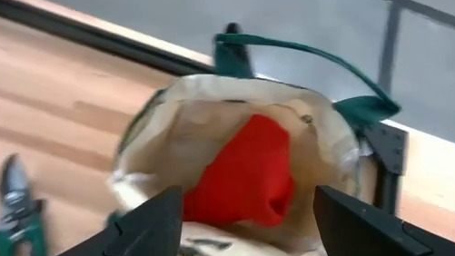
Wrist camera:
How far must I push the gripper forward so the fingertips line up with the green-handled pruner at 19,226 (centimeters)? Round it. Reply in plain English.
Around 15 cm forward.
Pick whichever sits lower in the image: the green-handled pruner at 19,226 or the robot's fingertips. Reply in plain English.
The green-handled pruner at 19,226 is lower in the image.
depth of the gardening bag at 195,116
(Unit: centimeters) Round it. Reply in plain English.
Around 29 cm.
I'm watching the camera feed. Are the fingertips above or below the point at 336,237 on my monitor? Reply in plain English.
The fingertips appear above the point at 336,237 in the picture.
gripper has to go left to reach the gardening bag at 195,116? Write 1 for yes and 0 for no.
1
